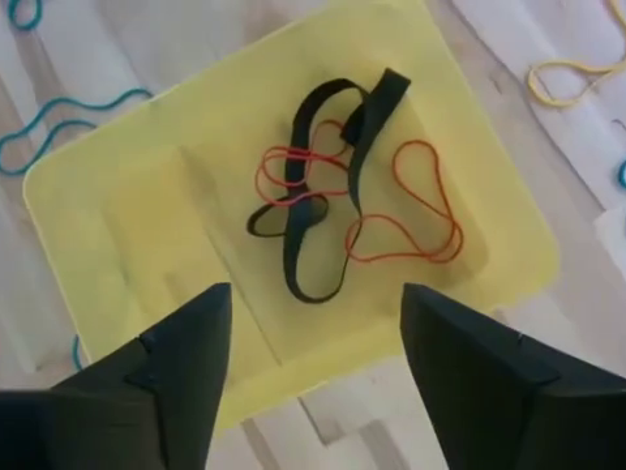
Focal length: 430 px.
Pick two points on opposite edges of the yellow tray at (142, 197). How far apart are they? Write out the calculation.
Actual size ≈ 28.5 cm
Edges: (73, 318), (487, 123)
Apparent size = √((487 - 73)² + (318 - 123)²) = 458 px
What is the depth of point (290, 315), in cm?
28.8
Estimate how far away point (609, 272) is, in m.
0.26
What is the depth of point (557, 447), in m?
0.06
